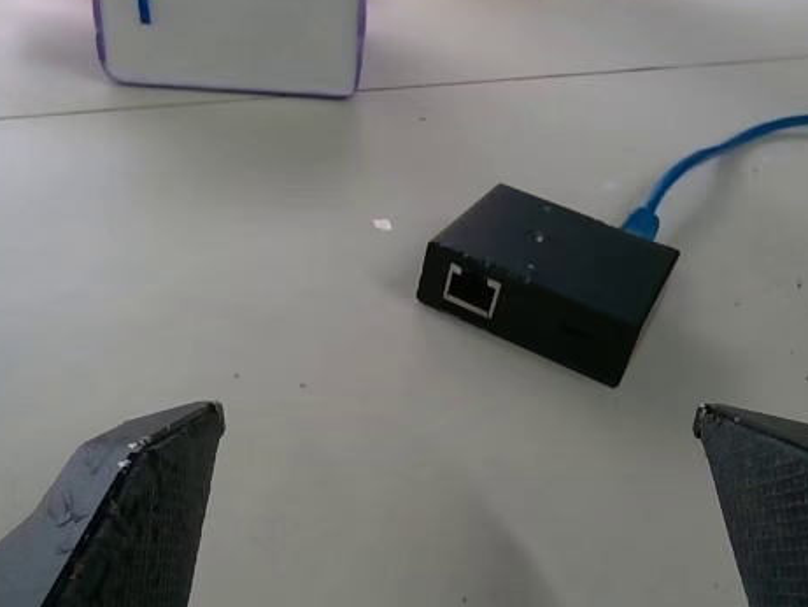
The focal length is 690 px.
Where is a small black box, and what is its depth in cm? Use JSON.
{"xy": [535, 272], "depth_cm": 17.3}
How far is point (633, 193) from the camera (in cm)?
24.5
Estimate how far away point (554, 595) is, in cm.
12.3
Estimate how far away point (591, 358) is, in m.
0.170
